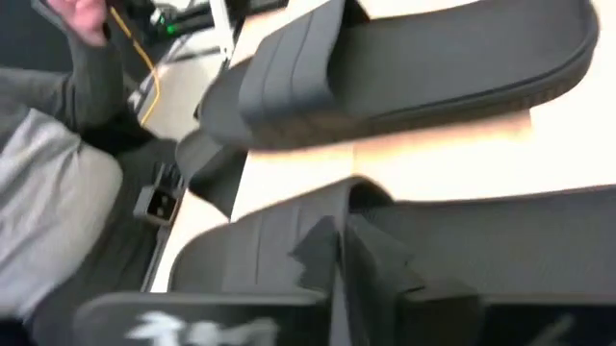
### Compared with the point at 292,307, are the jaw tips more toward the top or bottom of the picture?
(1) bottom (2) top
2

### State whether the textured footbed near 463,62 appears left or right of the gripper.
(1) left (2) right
2

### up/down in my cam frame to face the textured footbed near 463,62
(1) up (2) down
1

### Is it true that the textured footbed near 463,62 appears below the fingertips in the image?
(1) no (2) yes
1

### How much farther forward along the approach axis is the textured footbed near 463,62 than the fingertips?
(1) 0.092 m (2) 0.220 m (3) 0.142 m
1

